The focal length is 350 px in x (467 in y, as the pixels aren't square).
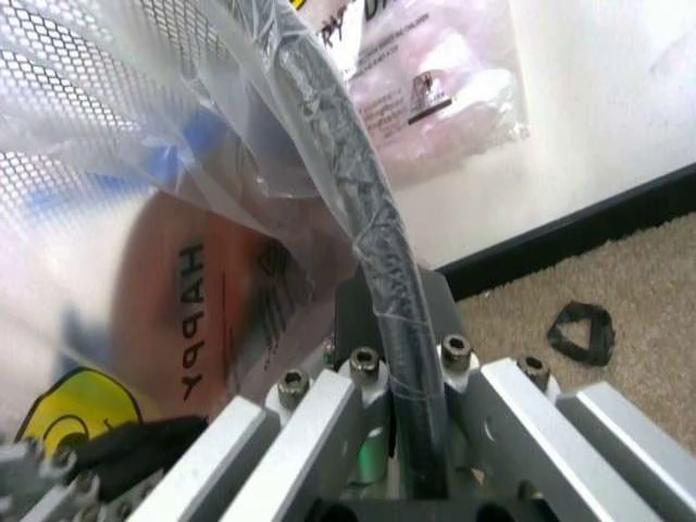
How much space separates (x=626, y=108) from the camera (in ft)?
1.19

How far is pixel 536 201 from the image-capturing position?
416mm

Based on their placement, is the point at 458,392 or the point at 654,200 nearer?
the point at 458,392

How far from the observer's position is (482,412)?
0.08 meters

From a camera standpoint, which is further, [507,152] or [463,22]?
[507,152]

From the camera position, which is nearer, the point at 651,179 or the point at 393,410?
the point at 393,410

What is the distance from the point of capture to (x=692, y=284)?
0.36 metres

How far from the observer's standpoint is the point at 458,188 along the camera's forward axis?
41.6 cm

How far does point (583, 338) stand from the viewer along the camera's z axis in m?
0.38

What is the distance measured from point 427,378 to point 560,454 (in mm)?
29

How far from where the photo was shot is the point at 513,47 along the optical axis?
0.835ft

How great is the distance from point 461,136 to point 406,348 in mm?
241

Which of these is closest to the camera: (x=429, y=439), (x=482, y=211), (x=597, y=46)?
(x=429, y=439)

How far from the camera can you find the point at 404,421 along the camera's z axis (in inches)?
3.39

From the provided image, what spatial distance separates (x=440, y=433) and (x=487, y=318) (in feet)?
1.31

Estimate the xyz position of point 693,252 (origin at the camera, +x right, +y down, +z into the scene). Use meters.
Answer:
(0.377, -0.007, 0.379)

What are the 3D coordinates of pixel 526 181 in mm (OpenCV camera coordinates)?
(210, -70, 406)

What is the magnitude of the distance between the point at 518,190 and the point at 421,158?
170 millimetres

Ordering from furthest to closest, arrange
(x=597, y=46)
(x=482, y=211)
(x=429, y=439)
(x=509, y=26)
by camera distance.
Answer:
(x=482, y=211) > (x=597, y=46) > (x=509, y=26) > (x=429, y=439)

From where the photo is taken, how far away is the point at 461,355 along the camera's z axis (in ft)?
0.30

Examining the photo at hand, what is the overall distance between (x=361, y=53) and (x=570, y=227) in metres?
0.31

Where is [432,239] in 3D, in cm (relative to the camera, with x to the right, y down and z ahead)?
(11.2, -2.1, 45.0)

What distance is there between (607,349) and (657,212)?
0.488 ft
